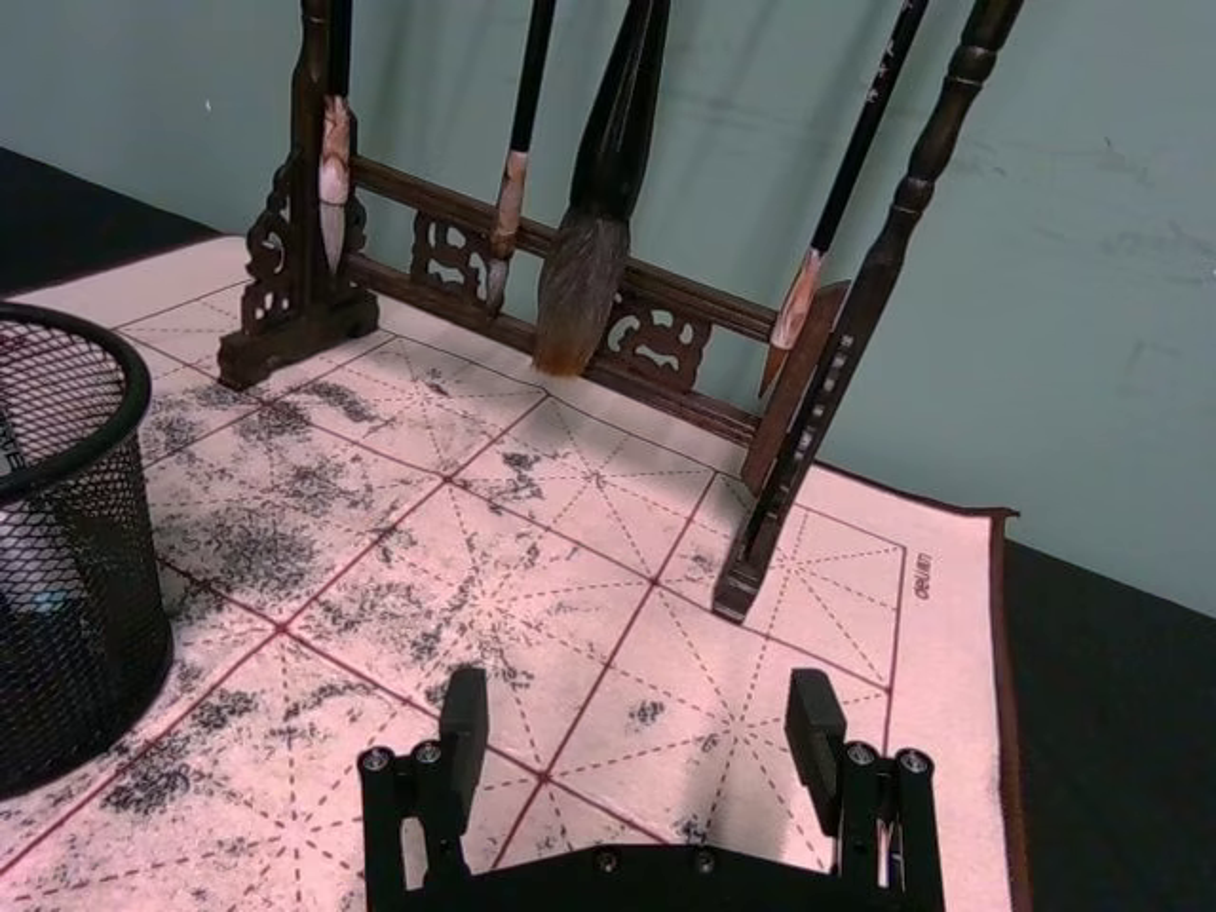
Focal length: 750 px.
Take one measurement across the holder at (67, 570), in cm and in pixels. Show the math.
Real span: about 11.8 cm
Opposite edges: (86, 320), (86, 760)
Span in the image = 760 - 320 = 440 px
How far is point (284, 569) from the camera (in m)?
0.269
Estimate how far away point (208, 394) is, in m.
0.344
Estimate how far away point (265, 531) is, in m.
0.282
